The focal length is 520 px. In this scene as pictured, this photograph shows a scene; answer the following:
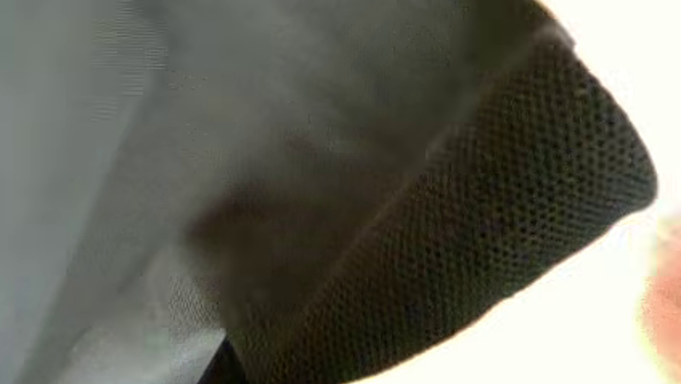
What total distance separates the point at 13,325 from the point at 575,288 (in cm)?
22.6

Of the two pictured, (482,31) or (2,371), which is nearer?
(482,31)

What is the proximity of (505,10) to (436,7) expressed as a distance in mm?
15

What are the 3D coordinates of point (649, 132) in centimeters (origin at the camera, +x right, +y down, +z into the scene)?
(7.2, -1.4, 13.2)

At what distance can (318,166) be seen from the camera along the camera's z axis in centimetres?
15.5

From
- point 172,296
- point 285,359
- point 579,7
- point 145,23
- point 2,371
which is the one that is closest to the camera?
point 285,359

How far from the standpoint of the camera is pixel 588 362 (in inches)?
6.68

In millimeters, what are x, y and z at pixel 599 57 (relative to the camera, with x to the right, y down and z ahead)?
(58, -31, 125)

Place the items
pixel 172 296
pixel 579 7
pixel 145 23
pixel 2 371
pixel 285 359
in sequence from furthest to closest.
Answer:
pixel 2 371
pixel 172 296
pixel 145 23
pixel 579 7
pixel 285 359

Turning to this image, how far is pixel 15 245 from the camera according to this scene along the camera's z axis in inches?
7.78

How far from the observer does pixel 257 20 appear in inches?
5.32

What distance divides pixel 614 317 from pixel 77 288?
18.7 cm

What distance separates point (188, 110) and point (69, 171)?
0.06 meters

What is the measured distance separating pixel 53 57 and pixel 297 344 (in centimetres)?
12.9

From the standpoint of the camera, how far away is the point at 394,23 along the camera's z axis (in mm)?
129

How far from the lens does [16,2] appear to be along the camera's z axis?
14.4 centimetres

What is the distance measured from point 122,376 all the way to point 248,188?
0.390 feet

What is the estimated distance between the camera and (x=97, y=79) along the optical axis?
6.04 inches

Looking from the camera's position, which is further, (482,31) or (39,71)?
(39,71)

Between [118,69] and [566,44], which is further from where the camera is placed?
[118,69]

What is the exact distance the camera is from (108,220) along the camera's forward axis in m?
0.18

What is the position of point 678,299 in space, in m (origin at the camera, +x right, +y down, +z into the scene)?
(0.088, 0.028, 0.153)

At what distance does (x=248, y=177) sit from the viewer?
161 mm
